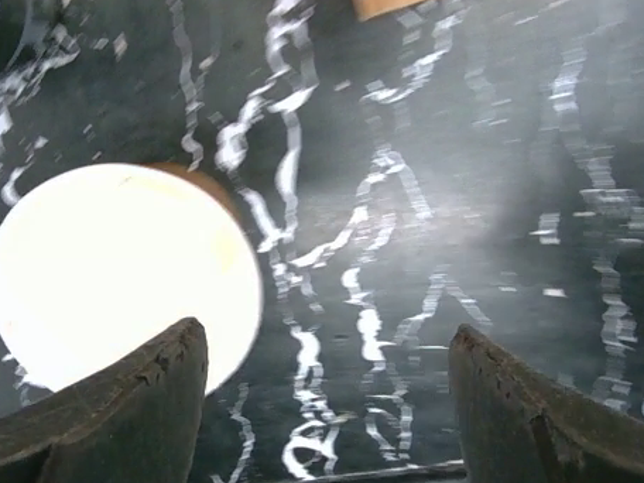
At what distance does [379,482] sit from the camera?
0.342m

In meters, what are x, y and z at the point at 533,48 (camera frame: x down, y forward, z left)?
(-0.089, 0.282, -0.098)

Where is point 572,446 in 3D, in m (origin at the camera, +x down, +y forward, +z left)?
(0.025, 0.072, -0.030)

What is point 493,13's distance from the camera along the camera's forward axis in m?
0.277

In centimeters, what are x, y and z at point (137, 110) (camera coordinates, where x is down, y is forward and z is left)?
(-5.9, 27.7, 8.3)

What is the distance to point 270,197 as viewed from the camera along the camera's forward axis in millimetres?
292

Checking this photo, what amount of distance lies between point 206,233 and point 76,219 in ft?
0.128

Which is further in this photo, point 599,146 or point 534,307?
point 534,307

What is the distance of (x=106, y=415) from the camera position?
8.6 cm

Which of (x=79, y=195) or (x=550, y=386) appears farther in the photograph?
(x=79, y=195)

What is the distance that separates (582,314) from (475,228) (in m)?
0.079

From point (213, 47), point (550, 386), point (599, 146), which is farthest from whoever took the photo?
point (599, 146)

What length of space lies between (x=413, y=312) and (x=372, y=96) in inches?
4.34

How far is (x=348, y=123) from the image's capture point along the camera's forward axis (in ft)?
0.936

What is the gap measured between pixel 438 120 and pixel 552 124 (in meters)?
0.056

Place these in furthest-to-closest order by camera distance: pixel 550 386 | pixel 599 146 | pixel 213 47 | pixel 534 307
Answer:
pixel 534 307, pixel 599 146, pixel 213 47, pixel 550 386

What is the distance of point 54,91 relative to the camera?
0.273m

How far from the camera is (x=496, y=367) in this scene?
10.6cm

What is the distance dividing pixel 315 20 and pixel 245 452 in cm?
22.3

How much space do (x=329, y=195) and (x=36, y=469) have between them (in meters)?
0.237

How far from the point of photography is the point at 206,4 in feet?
0.878

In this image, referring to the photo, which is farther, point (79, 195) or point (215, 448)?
point (215, 448)

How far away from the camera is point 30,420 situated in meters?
0.086
